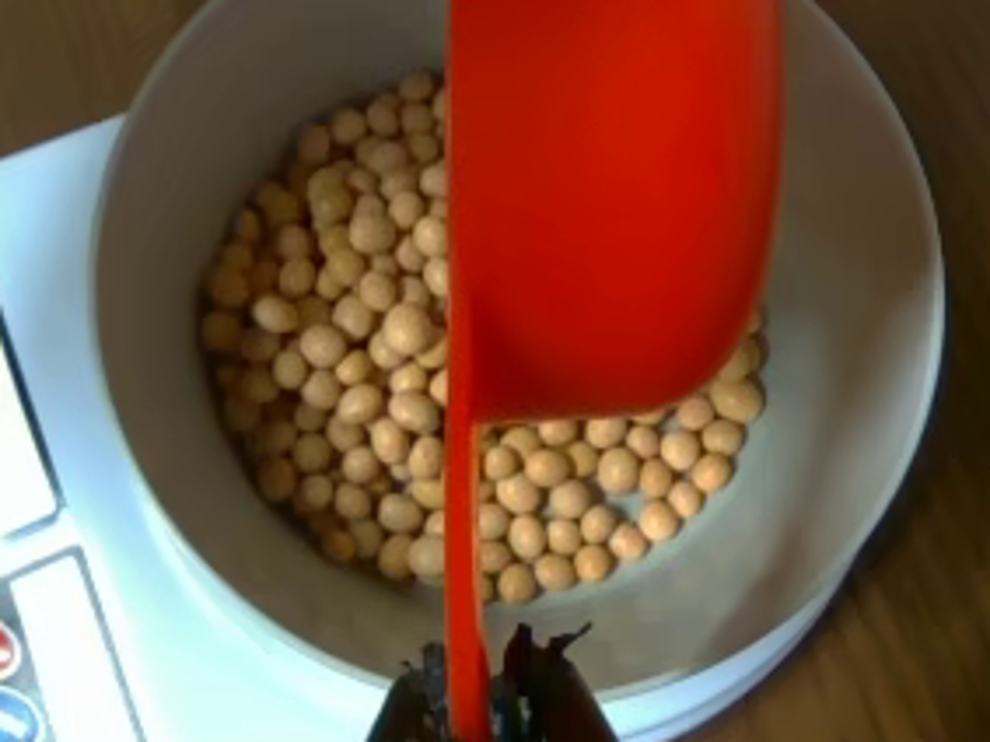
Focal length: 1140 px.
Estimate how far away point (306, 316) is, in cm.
18.6
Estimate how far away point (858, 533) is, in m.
0.15
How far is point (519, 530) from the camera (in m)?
0.19
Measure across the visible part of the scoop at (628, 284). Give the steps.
True size ≈ 2.9 cm
Edges: (454, 283), (762, 285)
Apparent size = √((762 − 454)² + (285 − 283)²) = 308 px
